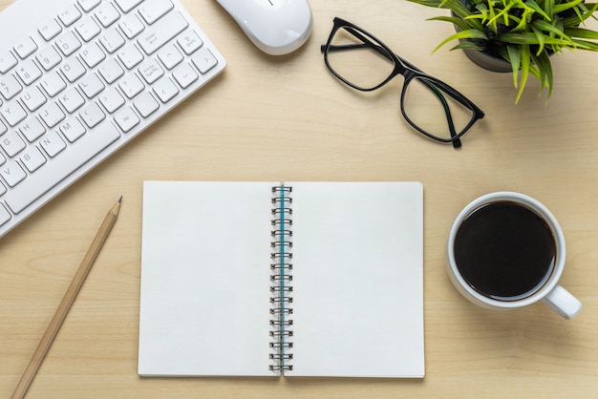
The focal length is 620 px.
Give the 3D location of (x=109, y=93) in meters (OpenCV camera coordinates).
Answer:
(-0.21, -0.12, 0.67)

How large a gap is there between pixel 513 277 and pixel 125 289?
0.42 meters

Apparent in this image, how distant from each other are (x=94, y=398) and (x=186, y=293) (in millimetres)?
154

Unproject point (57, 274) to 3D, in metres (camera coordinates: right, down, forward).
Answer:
(-0.27, 0.08, 0.69)

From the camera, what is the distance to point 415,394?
2.24 ft

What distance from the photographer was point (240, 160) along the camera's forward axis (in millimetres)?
700

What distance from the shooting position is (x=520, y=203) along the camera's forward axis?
2.09 ft

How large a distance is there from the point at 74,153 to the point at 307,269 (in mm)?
285

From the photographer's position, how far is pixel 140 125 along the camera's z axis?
68 centimetres

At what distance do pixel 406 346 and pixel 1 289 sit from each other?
1.50ft

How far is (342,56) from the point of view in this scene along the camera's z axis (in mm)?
708

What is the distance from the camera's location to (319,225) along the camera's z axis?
0.69 metres

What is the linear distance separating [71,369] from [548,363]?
0.53 metres

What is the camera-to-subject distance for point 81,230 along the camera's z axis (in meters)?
0.70

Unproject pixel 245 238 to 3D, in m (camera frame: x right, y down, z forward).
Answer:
(-0.06, 0.04, 0.69)

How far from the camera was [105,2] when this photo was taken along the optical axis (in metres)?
0.68

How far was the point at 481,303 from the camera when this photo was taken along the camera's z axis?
63 centimetres

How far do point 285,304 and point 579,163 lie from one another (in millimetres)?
366
